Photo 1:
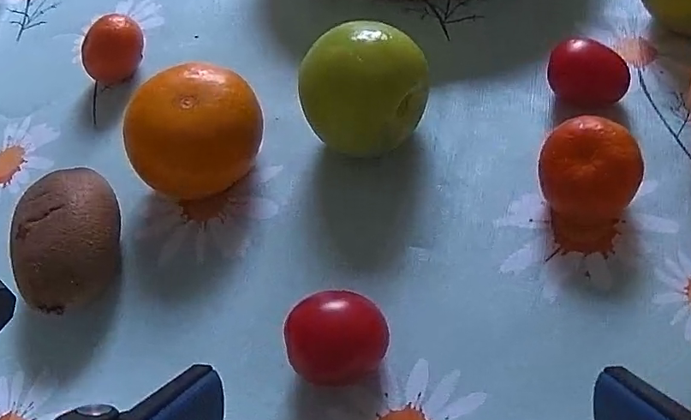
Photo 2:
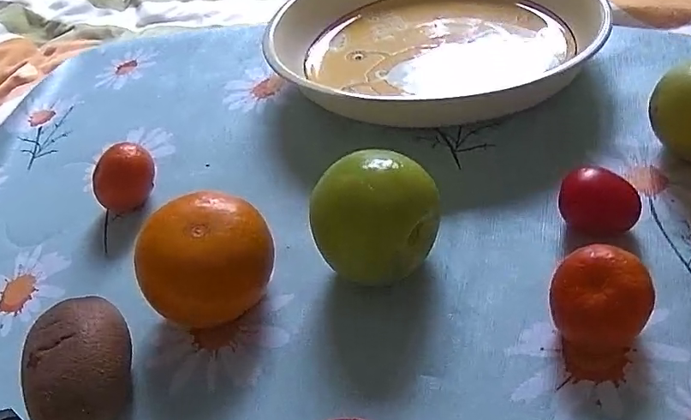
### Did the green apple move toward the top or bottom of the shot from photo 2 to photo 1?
top

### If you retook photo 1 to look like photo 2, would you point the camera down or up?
up

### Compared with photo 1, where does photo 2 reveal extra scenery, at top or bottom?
top

